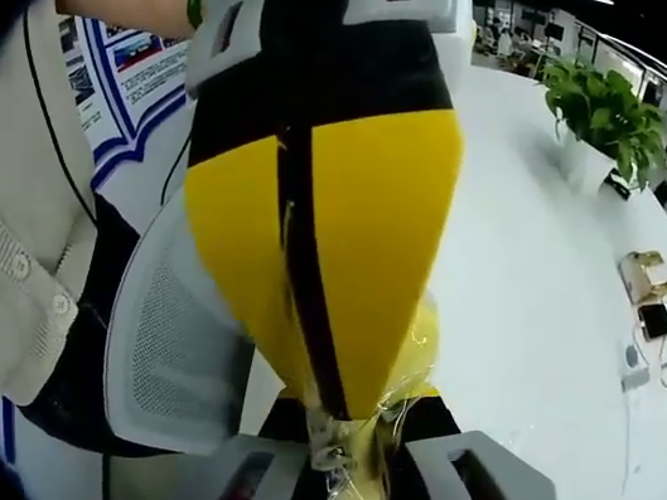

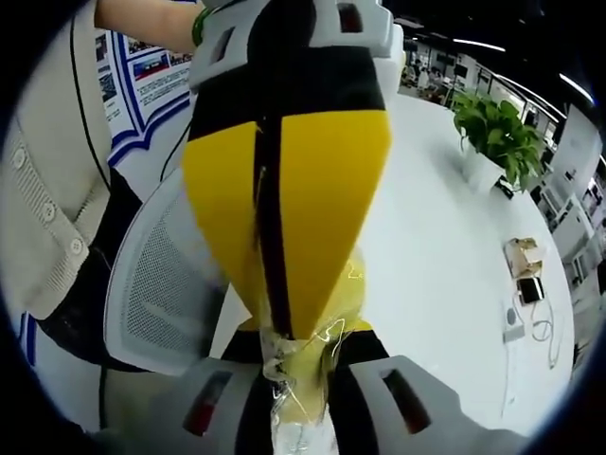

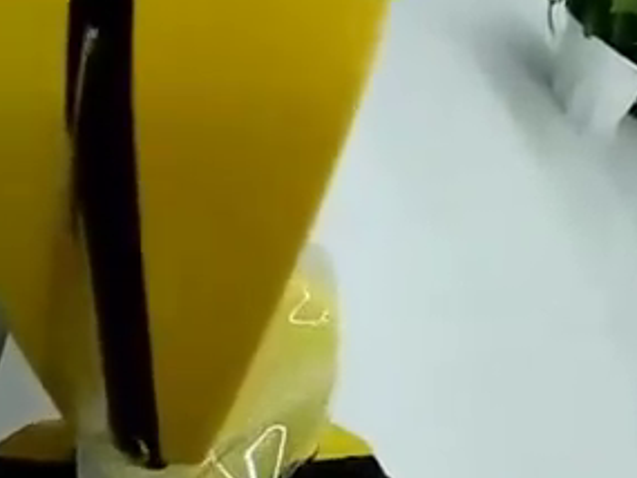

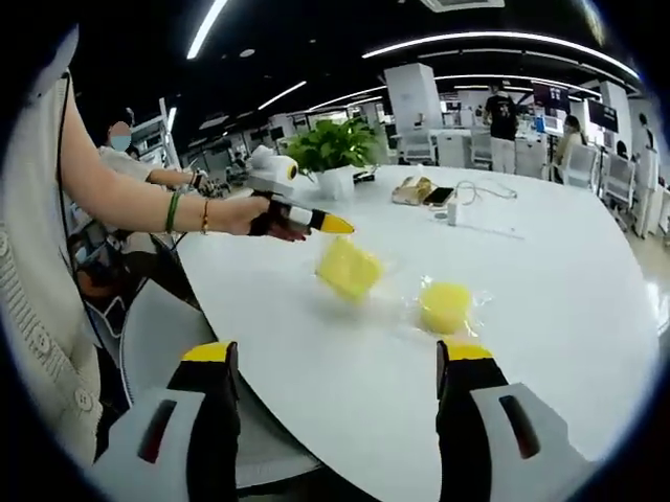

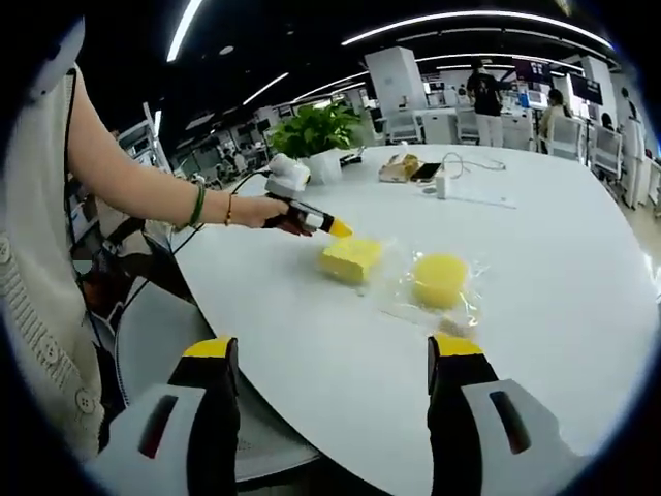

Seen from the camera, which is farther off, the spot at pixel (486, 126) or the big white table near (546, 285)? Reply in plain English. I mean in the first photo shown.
The spot at pixel (486, 126), I'd say.
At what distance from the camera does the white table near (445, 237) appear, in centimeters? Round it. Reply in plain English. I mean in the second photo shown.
Estimated at 37 cm.
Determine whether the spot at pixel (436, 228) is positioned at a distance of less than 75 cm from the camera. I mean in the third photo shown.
yes
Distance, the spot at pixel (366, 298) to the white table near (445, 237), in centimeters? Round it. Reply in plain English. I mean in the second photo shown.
About 24 cm.
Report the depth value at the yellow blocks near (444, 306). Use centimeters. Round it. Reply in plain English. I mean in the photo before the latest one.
I'd say 28 cm.
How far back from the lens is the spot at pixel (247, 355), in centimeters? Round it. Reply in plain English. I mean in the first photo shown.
About 34 cm from the camera.
